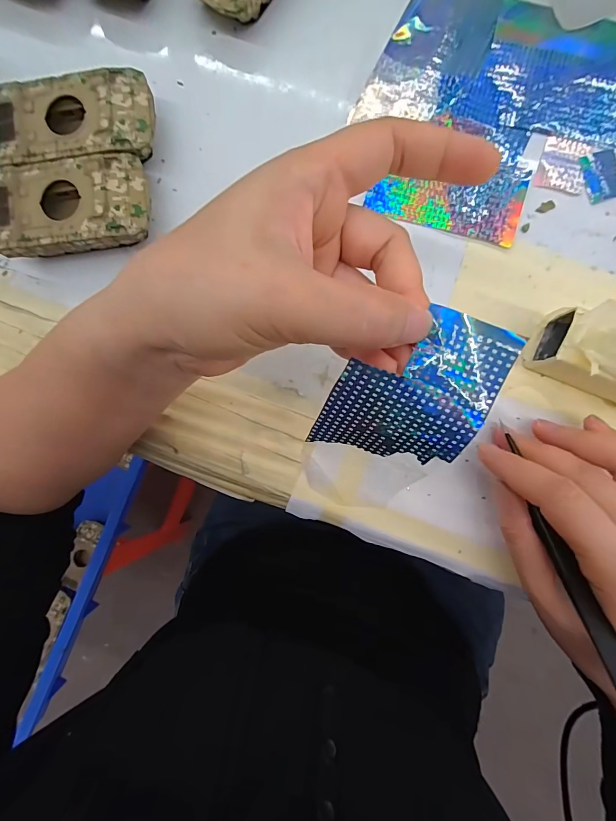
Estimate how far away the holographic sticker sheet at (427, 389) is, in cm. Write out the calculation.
Edges: (307, 441), (524, 340)
True span: about 9.9 cm
Apparent span = sqrt((524 - 307)^2 + (441 - 340)^2) = 239 px
Focal length: about 370 px
Distance = focal length * true span / apparent span = 370 * 9.9 / 239 = 15.3 cm
